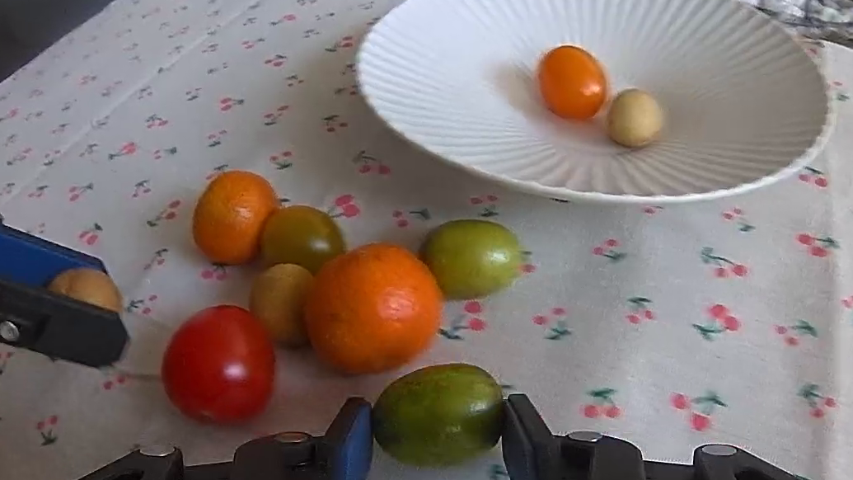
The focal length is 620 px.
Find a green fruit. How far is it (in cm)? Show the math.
Position in the image: (439, 411)
Edges: (437, 365), (441, 467)
Apparent span = √((441 − 437)² + (467 − 365)²) = 102 px
Actual span ≈ 2.4 cm
Distance from the camera = focal length × actual span / apparent span = 620 × 2.4 / 102 = 14.6 cm
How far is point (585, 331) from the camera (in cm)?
19.9
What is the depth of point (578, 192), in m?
0.186
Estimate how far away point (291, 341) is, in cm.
19.9
